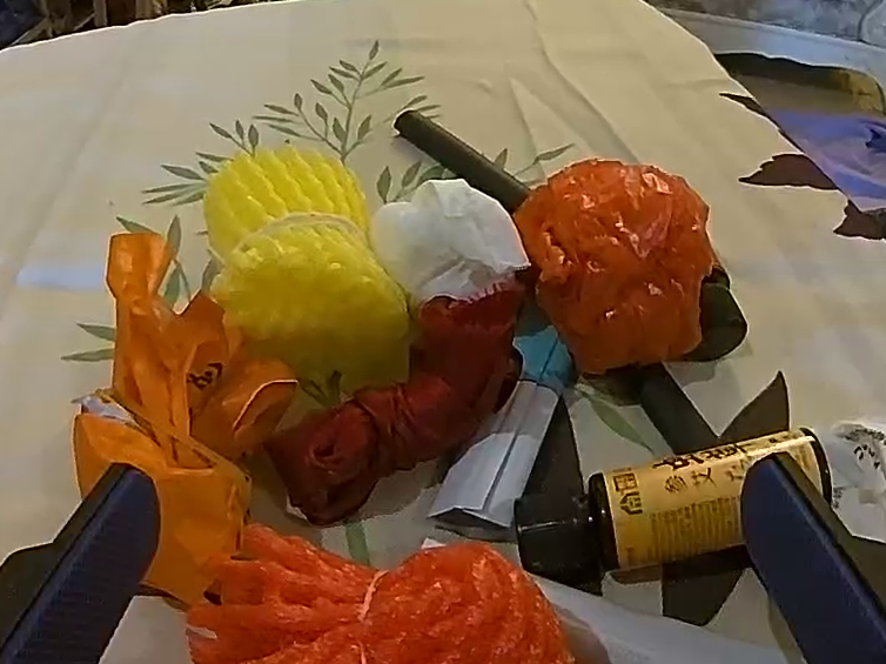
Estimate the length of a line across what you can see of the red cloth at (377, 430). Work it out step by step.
True size ≈ 7.2 cm
Edges: (293, 504), (520, 307)
Apparent size = sqrt((520 - 293)^2 + (504 - 307)^2) = 301 px
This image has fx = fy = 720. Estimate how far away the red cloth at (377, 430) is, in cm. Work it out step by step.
Distance = focal length * true size / apparent size = 720 * 7.2 / 301 = 17.2 cm
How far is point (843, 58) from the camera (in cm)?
164.9
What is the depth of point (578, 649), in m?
0.132
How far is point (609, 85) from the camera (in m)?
0.342
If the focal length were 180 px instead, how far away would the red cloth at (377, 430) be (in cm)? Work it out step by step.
Distance = focal length * true size / apparent size = 180 * 7.2 / 301 = 4.3 cm
